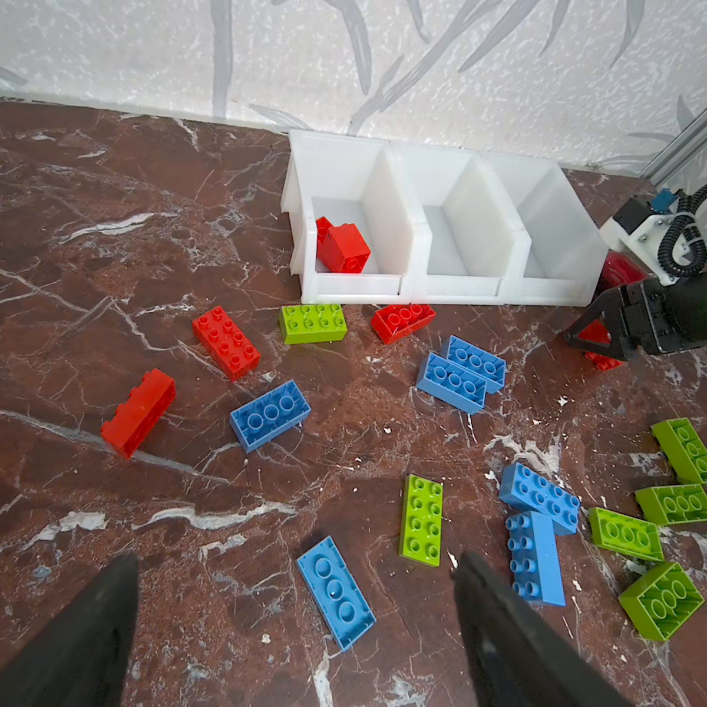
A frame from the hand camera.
Loading items starting from the right side of the image, is the green lego at (661, 600) loaded before or after the red lego at (139, 413)? before
For the quickest grab of the red lego at (139, 413), should the gripper parked at the right or left edge of the picture be used? left
If this photo were rotated 90 degrees clockwise, would the green lego at (661, 600) be below or above the blue lego at (347, 612)? below
If the image were displayed upside down on a monitor, which of the blue lego at (347, 612) or the red lego at (139, 413) would a viewer see further up the screen? the blue lego
